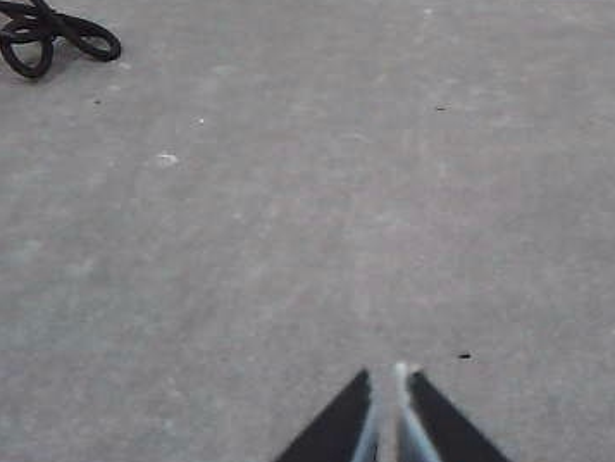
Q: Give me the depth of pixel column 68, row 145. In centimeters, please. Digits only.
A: 46.8
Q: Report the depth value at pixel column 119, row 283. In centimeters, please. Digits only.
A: 35.3
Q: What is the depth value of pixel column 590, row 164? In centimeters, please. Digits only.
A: 43.3
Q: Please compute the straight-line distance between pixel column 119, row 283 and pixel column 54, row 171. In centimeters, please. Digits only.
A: 11.8
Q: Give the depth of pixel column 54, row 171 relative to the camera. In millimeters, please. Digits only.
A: 442
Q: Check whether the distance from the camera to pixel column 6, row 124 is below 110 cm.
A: Yes.
